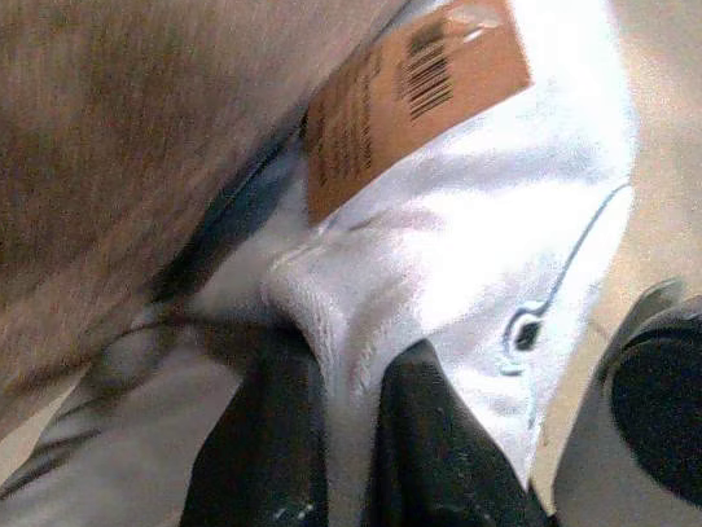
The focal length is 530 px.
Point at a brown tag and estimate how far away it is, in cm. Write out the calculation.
Pixel: (441, 69)
Opposite edges: (310, 155), (513, 24)
Size in pixels = sqrt((513 - 310)**2 + (155 - 24)**2) = 242 px
Real size ~ 5.5 cm
Depth = focal length * real size / size in pixels = 530 * 5.5 / 242 = 12.0 cm
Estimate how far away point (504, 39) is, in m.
0.119
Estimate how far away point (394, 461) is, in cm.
6.7
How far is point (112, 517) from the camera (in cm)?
9.8
